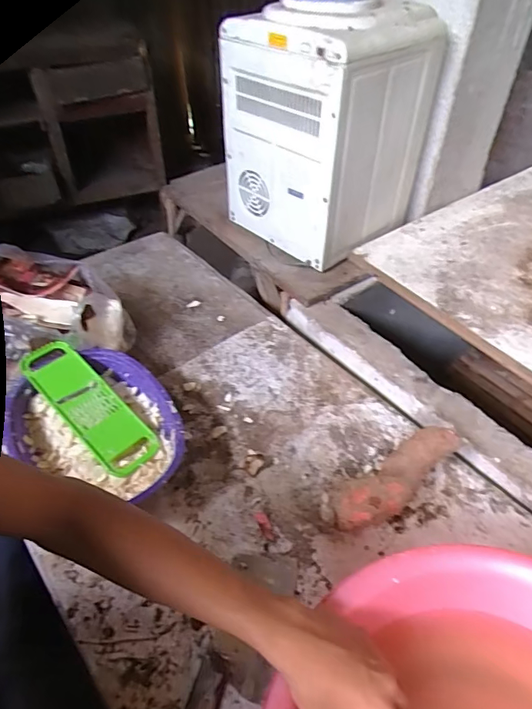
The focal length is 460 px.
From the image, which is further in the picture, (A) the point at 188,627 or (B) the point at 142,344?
(B) the point at 142,344

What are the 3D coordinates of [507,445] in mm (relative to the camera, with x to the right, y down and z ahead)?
(363, 137, 688)

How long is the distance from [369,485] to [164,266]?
675mm

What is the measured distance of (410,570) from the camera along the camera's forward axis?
465 mm

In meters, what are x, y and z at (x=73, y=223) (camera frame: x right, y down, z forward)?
(-0.849, -0.578, 2.013)

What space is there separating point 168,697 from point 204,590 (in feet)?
0.635

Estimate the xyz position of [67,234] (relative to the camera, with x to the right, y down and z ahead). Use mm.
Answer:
(-878, -528, 2018)

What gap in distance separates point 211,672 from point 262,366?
461 mm

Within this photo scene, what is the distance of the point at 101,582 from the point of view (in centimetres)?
55.8

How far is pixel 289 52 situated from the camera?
0.751 m

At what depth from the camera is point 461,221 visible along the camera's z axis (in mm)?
1069

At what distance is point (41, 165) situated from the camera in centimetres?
186.4

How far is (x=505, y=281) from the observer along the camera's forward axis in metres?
0.923

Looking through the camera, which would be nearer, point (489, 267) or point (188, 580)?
point (188, 580)

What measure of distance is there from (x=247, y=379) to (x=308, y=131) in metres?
0.453

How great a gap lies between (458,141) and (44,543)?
45.17 inches

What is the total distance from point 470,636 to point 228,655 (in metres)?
0.257

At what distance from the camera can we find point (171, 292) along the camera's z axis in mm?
965

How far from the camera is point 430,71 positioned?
2.858 feet

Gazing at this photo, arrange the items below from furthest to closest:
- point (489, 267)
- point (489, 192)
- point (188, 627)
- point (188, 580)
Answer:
1. point (489, 192)
2. point (489, 267)
3. point (188, 627)
4. point (188, 580)

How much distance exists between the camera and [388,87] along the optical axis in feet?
2.615

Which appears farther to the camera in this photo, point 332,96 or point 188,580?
point 332,96

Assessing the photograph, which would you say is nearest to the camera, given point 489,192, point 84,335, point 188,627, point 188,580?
point 188,580
